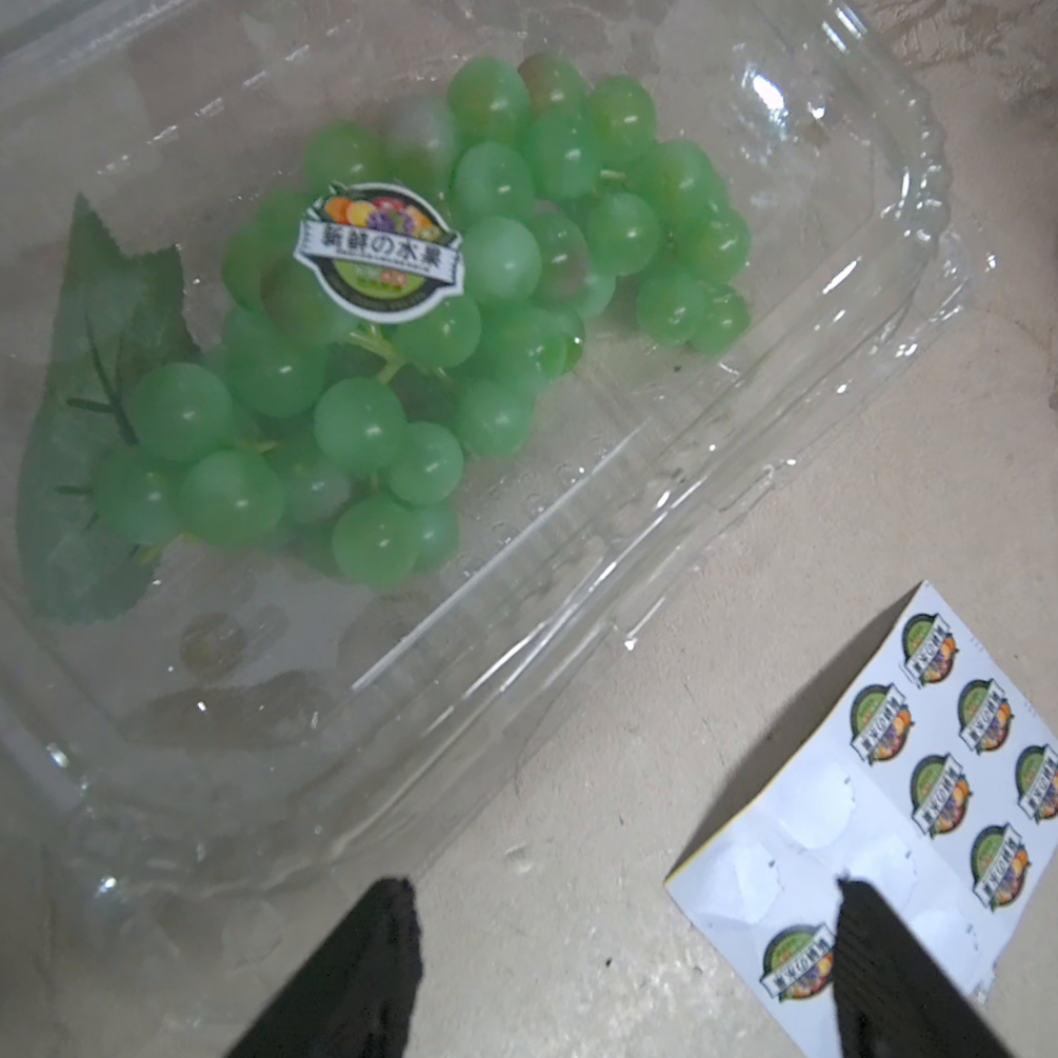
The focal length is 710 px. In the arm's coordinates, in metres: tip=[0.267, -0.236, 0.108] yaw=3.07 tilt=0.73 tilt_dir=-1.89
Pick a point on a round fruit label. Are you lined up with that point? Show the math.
Round fruit label: at (379, 244)
Spot straight below the gripper: (555, 811)
Offset right in the image: about -0.039 m
Offset up in the image: about 0.091 m
Image right, in the arm's axes = (cos(yaw), sin(yaw)) = (cos(3.07), sin(3.07)) = (-0.997, 0.072)
Image up, in the arm's axes = (-sin(yaw), cos(yaw)) = (-0.072, -0.997)
Move = offset right * image right + offset up * image up = -0.039 * (-0.997, 0.072) + 0.091 * (-0.072, -0.997) = (0.032, -0.094) m
Goal = tip + move = (0.267, -0.236) + (0.032, -0.094) = (0.299, -0.330) m
Length of the move = sqrt(0.032^2 + (-0.094)^2) = 0.099 m
Lined up (within 0.02 m)? 0.099 >= 0.02, so no
